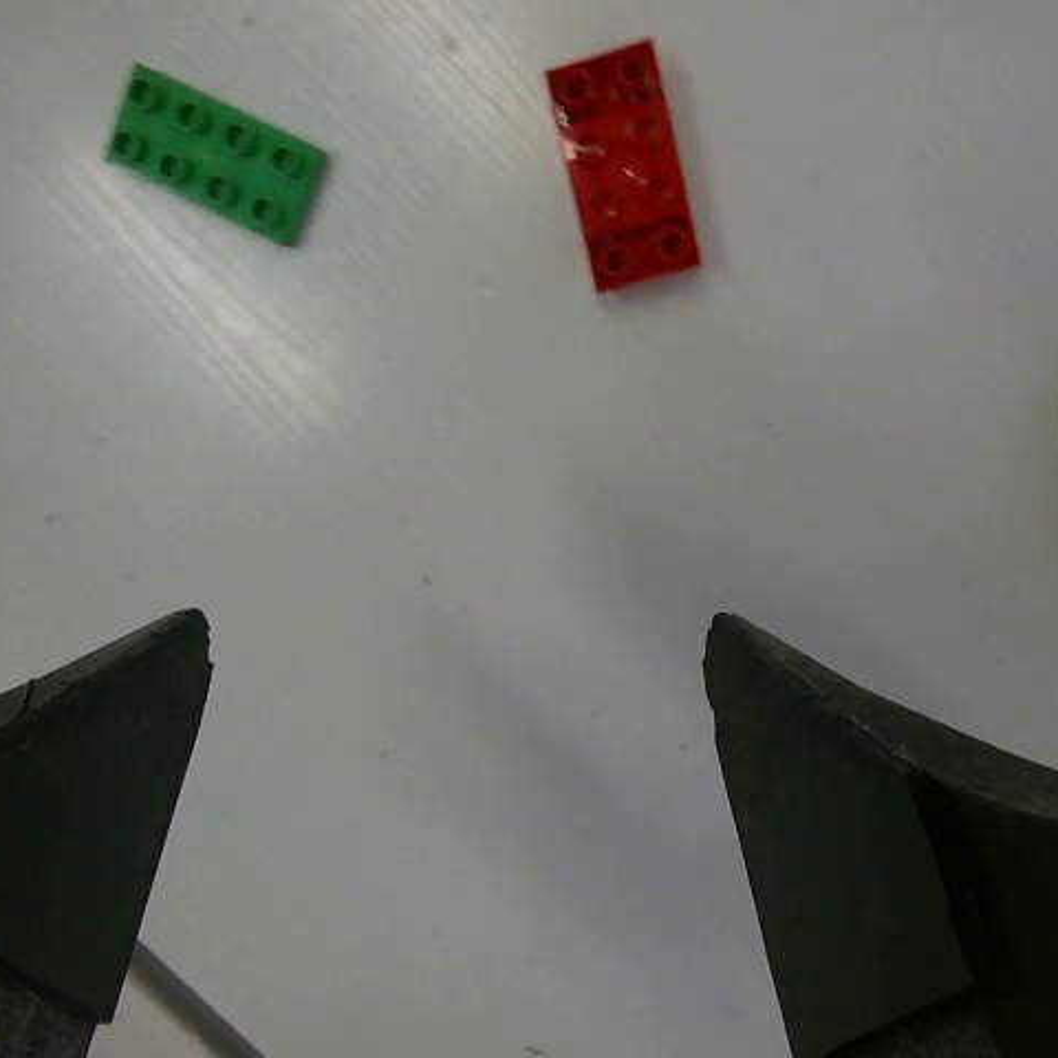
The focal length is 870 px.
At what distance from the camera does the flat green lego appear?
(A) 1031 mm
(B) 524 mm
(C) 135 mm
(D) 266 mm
D
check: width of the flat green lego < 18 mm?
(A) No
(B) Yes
A
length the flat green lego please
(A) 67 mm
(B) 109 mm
A
